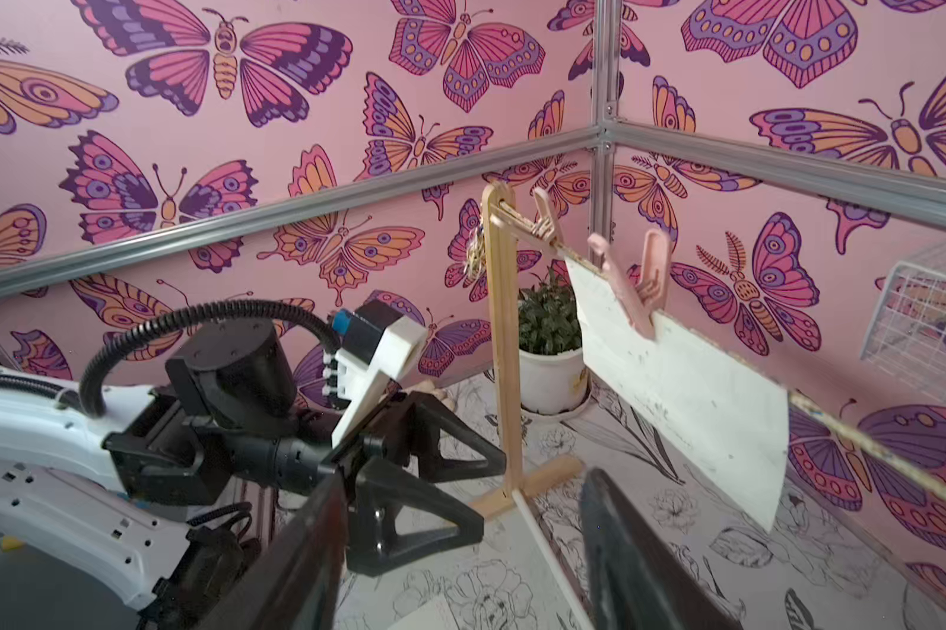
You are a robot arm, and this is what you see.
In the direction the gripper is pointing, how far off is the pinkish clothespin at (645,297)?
11.6 centimeters
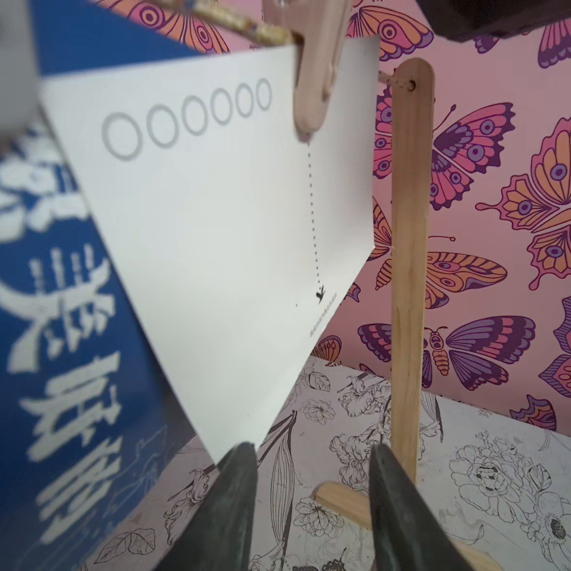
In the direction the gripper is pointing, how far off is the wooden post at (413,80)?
17.9 centimeters
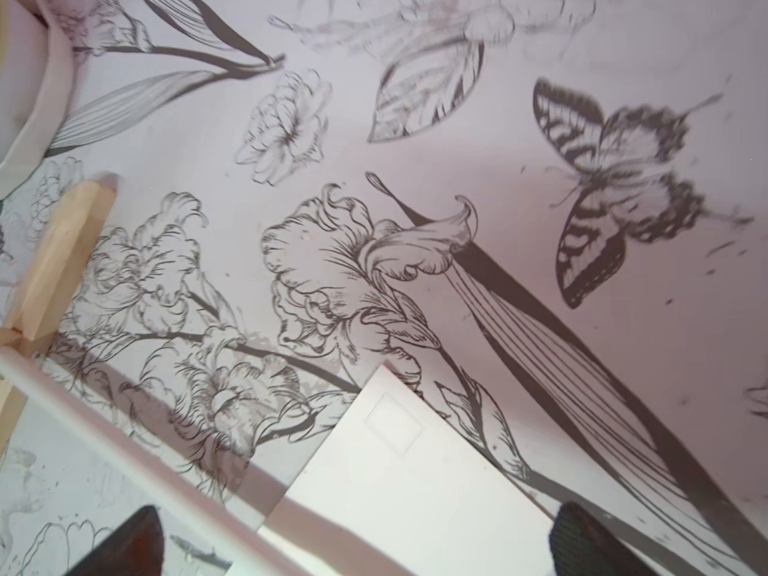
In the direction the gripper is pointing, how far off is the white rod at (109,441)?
8.2 centimeters
